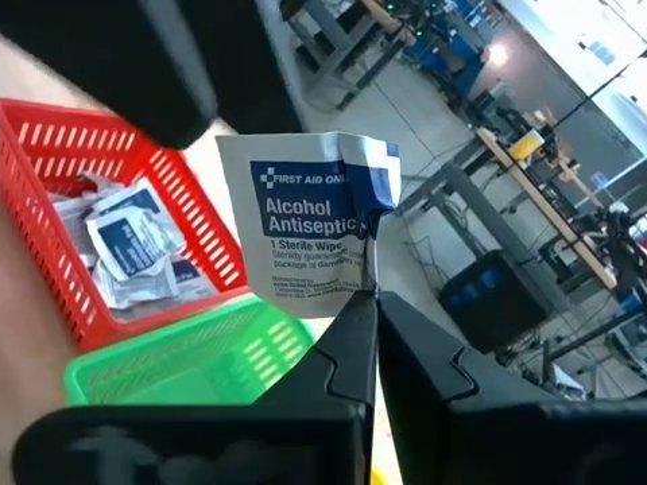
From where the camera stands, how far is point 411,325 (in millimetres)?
84

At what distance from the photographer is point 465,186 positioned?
9.483ft

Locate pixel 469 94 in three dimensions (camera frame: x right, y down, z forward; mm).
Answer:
(1530, -1540, 4481)

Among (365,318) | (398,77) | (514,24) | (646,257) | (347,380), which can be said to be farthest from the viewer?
(398,77)

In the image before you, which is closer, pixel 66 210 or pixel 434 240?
pixel 66 210

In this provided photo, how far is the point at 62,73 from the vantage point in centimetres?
7.7

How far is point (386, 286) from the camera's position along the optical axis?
2.429 metres

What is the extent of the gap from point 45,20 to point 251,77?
48 mm

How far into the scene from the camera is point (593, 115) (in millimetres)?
3640

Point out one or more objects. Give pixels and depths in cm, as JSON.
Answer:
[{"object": "red bin", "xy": [116, 229], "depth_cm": 27.9}]

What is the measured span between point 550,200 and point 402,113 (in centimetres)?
214.5

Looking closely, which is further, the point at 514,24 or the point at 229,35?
the point at 514,24

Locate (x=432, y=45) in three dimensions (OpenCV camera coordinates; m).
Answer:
(1.187, -2.154, 4.693)

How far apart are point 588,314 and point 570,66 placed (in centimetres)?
226.6

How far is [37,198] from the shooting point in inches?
9.30

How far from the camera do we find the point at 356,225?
0.102 meters

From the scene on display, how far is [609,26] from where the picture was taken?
365.8 centimetres

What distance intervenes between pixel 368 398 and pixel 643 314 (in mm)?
3518
